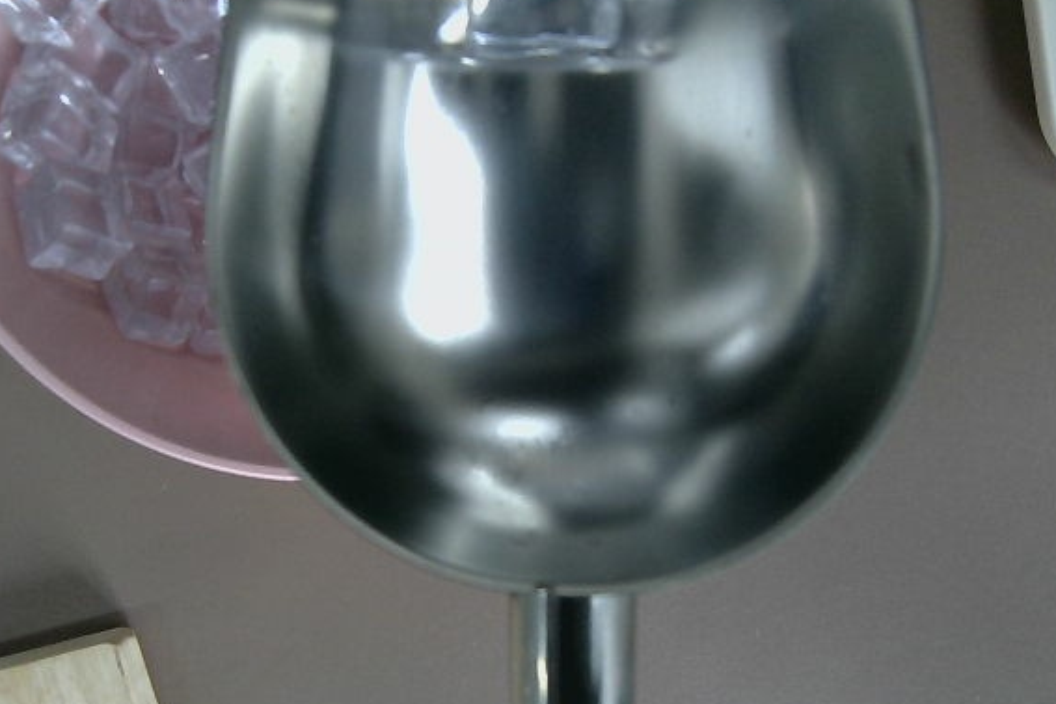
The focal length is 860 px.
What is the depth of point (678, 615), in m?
0.32
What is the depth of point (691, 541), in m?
0.12
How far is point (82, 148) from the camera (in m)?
0.23
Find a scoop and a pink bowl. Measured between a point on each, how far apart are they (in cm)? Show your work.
Scoop: at (572, 289), depth ≈ 12.6 cm
Pink bowl: at (179, 405), depth ≈ 22.4 cm
Difference across the image ≈ 9.4 cm
Depth difference = 22.4 - 12.6 = 9.8 cm
Distance = √(difference across the image² + depth difference²) = √(9.4² + 9.8²) = 13.6 cm
